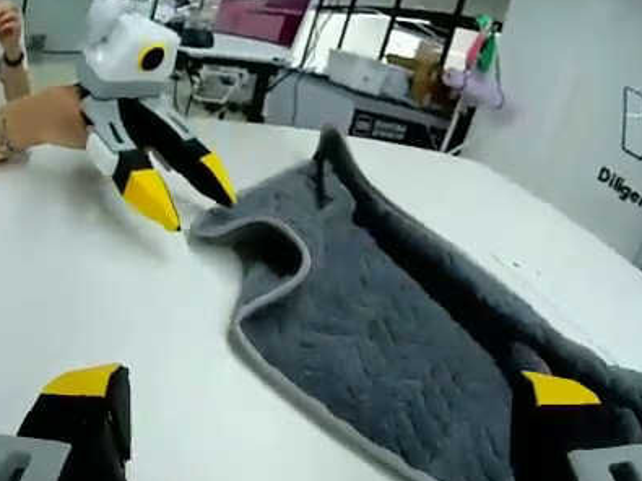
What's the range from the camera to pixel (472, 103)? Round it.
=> 83 in
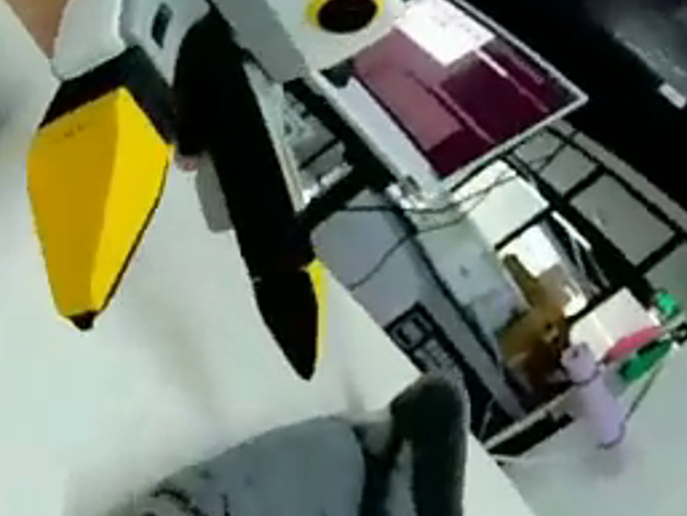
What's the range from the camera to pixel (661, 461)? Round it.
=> 86 in
